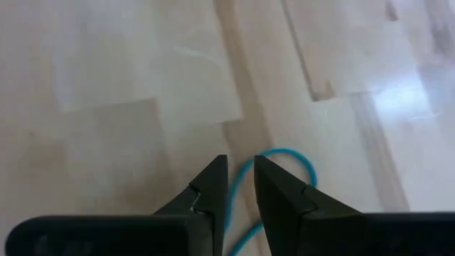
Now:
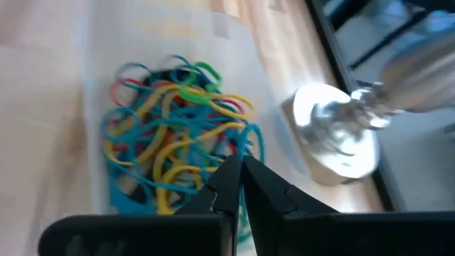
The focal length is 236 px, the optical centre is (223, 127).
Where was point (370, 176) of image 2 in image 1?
out of view
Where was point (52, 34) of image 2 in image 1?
out of view
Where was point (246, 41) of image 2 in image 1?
out of view
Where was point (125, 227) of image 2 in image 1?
on the gripper
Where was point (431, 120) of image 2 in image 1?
out of view
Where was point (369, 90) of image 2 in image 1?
out of view
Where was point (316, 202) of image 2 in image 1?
on the gripper
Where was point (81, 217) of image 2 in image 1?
on the gripper
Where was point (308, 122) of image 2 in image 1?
out of view
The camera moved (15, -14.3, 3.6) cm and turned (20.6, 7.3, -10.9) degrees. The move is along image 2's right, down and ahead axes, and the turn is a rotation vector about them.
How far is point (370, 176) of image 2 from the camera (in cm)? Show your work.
In image 1: out of view, so can't triangulate
Estimated depth ≈ 31.2 cm
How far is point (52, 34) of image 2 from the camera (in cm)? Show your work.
In image 1: out of view, so can't triangulate
Estimated depth ≈ 22.7 cm
